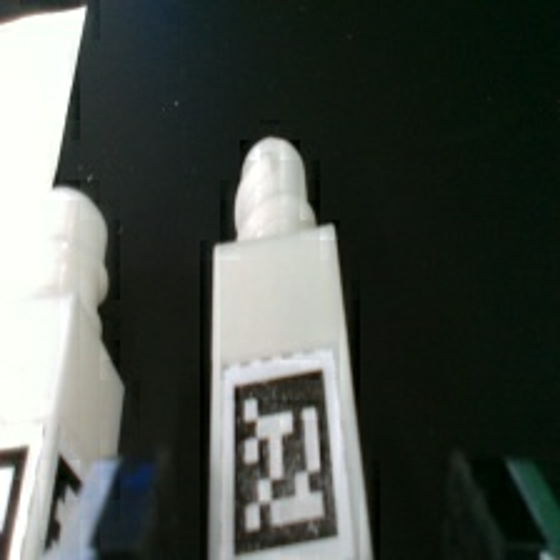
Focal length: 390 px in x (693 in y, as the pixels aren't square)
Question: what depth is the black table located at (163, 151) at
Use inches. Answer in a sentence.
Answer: The depth is 6.0 inches.

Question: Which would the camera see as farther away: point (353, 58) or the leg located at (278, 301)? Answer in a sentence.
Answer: Point (353, 58) is deeper.

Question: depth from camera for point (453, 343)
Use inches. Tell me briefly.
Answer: Around 4.6 inches.

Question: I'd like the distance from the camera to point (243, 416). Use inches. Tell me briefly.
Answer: Roughly 3.2 inches.

